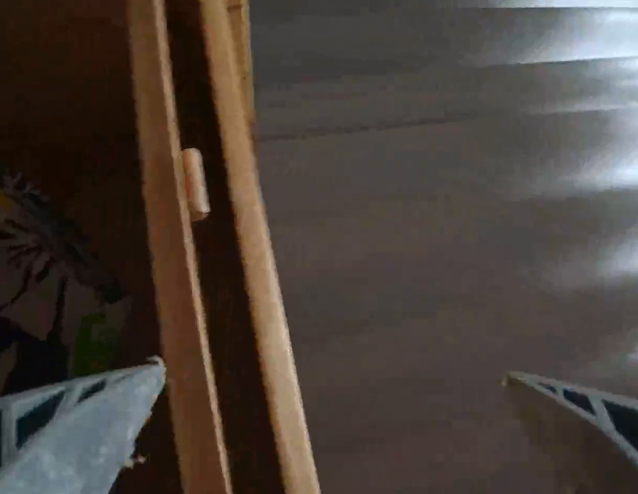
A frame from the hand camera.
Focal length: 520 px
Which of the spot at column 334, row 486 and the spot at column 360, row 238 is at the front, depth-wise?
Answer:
The spot at column 334, row 486.
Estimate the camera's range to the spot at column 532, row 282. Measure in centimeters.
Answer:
Roughly 119.1 centimetres.
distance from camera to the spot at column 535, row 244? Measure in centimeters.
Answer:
That's 122.3 centimetres.
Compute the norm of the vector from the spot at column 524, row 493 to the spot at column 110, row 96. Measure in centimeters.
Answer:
Best guess: 107.7 centimetres.
